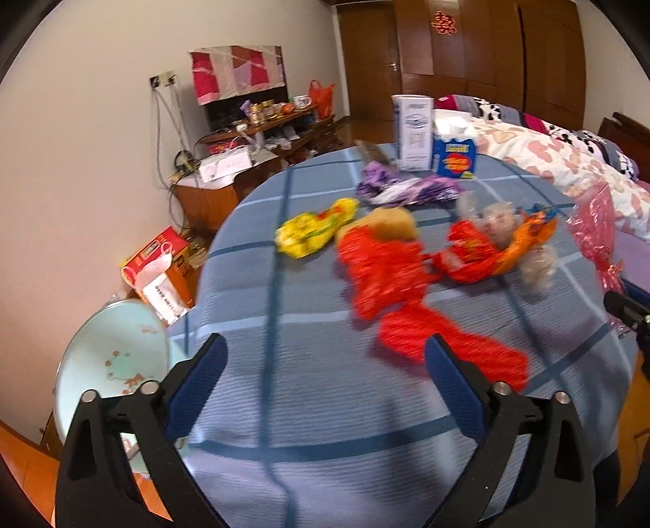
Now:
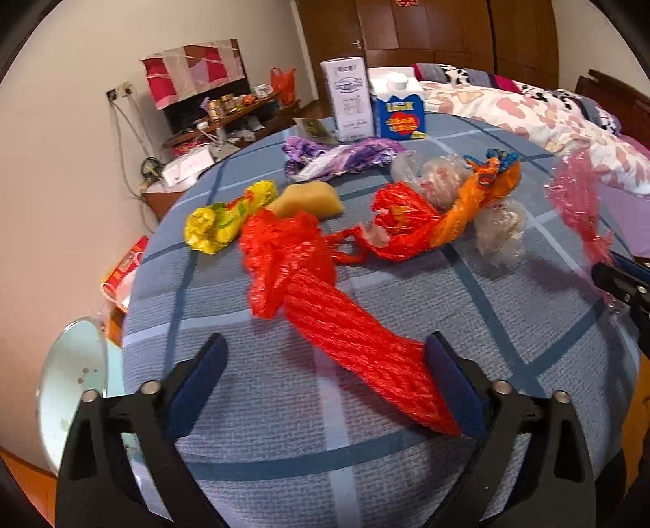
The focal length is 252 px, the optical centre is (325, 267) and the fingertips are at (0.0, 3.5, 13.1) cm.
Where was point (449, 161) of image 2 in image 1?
[505, 208]
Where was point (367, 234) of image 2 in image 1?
[444, 260]
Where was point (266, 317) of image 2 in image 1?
[367, 318]
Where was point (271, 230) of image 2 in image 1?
[379, 247]
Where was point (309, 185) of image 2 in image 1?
[393, 211]
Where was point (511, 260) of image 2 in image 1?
[544, 289]
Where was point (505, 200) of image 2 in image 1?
[544, 244]
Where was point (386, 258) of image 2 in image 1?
[458, 279]
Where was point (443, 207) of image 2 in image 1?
[500, 245]
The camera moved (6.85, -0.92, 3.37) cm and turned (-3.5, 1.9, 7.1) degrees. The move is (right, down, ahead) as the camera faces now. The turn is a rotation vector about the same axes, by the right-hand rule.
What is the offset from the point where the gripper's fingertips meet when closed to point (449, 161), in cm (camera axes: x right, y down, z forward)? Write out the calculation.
In image 1: (505, 208)
Lens distortion: too large to triangulate
Depth by eye ≈ 17.6 cm
Right of the camera ≈ 10.2 cm
Down from the camera ≈ -8.7 cm
Offset = (right, down, depth) - fingertips = (10.2, -8.7, 17.6) - (0.0, 3.5, 13.1) = (10.2, -12.2, 4.5) cm
Between the fingers? no
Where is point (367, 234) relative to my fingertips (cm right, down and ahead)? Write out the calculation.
In image 1: (444, 260)
Lens distortion: too large to triangulate
Depth by eye ≈ 17.2 cm
Right of the camera = (x - centre x) · depth / focal length = (367 - 325) · 17.2 / 252 = 2.9 cm
Down from the camera = (y - centre y) · depth / focal length = (234 - 267) · 17.2 / 252 = -2.3 cm
Offset = (right, down, depth) - fingertips = (2.9, -2.3, 17.2) - (0.0, 3.5, 13.1) = (2.9, -5.8, 4.1) cm
Between the fingers? no
